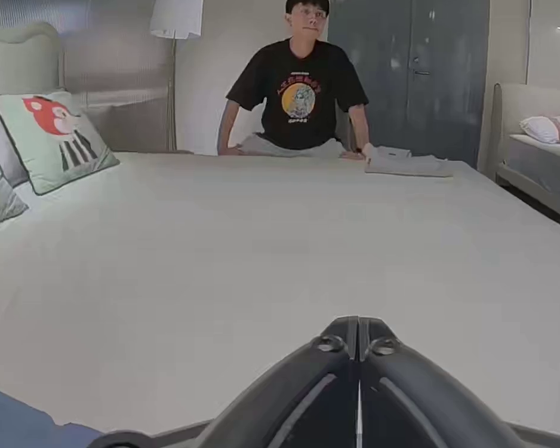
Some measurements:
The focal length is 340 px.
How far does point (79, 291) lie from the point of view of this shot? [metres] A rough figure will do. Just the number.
0.50
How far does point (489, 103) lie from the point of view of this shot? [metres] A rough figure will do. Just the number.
2.48
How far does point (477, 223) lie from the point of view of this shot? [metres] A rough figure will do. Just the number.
0.69
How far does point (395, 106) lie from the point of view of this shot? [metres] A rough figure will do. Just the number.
2.66
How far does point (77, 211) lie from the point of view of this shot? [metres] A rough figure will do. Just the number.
0.81
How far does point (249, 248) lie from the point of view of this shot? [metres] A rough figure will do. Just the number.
0.64
